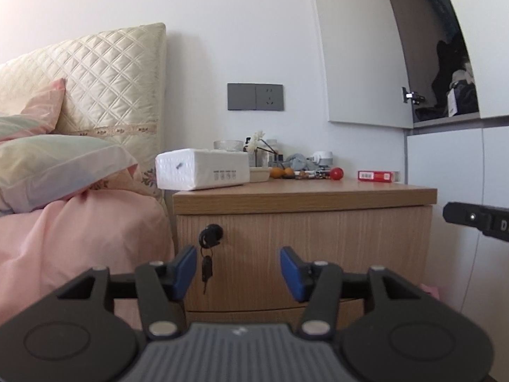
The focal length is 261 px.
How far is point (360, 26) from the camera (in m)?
0.727
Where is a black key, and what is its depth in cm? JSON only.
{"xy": [210, 235], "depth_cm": 30.9}
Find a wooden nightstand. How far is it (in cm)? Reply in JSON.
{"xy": [304, 196], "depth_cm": 32.2}
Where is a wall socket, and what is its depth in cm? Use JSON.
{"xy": [255, 96], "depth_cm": 75.4}
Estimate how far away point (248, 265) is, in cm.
33.7
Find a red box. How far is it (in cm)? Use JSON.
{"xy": [378, 175], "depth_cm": 48.7}
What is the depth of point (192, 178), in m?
0.351
